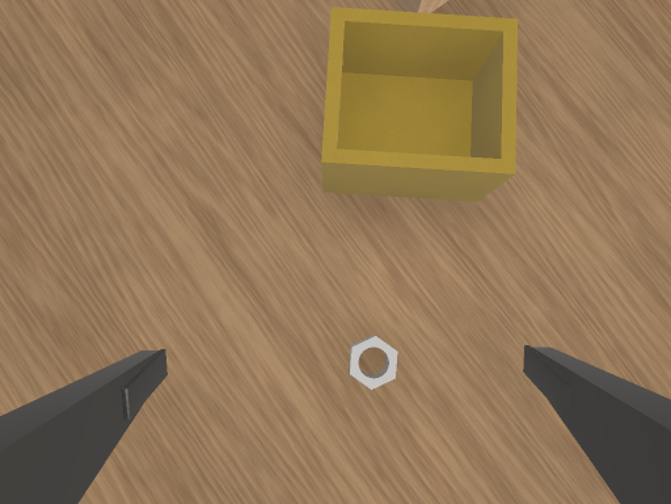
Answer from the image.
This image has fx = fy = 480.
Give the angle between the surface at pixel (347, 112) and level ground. Approx. 0 deg.
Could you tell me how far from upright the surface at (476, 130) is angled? Approx. 2 deg.
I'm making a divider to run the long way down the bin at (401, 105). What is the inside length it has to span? Approx. 2.4 in.
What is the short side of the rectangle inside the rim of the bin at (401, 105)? Approx. 2.0 in.
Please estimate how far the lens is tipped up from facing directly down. Approx. 7 deg.
